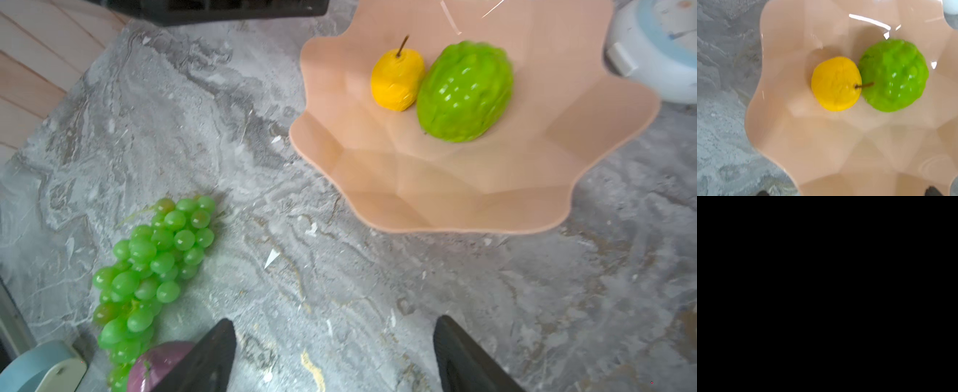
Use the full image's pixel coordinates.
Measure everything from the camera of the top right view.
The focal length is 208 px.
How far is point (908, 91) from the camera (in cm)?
20.0
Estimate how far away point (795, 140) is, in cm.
19.3
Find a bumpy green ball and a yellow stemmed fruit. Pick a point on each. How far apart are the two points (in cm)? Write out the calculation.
Bumpy green ball: at (893, 75), depth ~ 19.8 cm
Yellow stemmed fruit: at (836, 83), depth ~ 19.5 cm
Offset in the image plane ~ 5.5 cm
Depth offset = 19.8 - 19.5 = 0.3 cm
Distance = sqrt(offset in the image plane**2 + depth offset**2) = sqrt(5.5**2 + 0.3**2) = 5.5 cm
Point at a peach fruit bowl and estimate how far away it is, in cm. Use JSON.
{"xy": [877, 163], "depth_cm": 22.8}
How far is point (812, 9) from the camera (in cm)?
21.2
